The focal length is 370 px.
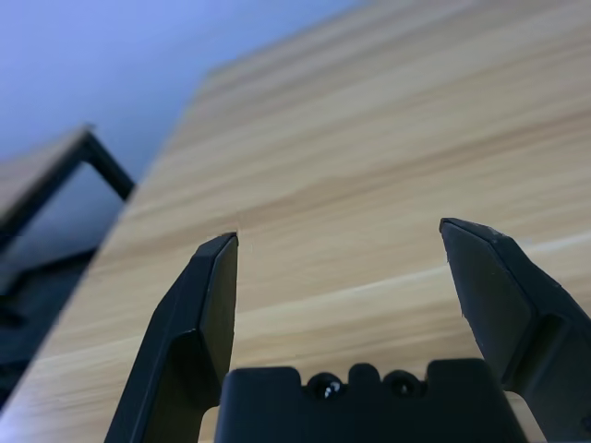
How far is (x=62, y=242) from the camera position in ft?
5.300

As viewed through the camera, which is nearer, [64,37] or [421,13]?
[421,13]

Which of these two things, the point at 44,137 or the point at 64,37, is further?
the point at 44,137

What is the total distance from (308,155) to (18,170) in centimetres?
82.9

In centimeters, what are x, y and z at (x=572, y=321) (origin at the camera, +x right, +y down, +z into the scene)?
(5.3, 1.9, 6.9)

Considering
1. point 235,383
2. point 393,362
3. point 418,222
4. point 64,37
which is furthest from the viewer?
point 64,37

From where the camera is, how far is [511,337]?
0.080 metres

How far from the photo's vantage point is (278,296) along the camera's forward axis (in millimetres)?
247

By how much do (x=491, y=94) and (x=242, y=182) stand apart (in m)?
0.250

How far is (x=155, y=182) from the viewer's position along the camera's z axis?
0.485m

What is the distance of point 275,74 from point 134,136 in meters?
0.777

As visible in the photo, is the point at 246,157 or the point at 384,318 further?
the point at 246,157

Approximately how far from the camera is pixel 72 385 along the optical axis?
26.3 centimetres

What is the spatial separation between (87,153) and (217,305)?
2.921 ft

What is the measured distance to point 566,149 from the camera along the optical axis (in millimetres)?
240

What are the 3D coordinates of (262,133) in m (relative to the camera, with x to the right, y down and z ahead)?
(-0.042, -0.111, 0.457)

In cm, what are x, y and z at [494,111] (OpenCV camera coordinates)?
(16.6, -9.3, 30.2)

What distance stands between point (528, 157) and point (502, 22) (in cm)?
25.9

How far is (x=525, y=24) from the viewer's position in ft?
1.274

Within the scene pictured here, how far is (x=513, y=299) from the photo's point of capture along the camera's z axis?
0.260 ft

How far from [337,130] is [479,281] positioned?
0.310 m

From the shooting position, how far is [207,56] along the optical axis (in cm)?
98.9

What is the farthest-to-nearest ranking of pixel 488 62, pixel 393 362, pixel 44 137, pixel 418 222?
pixel 44 137, pixel 488 62, pixel 418 222, pixel 393 362
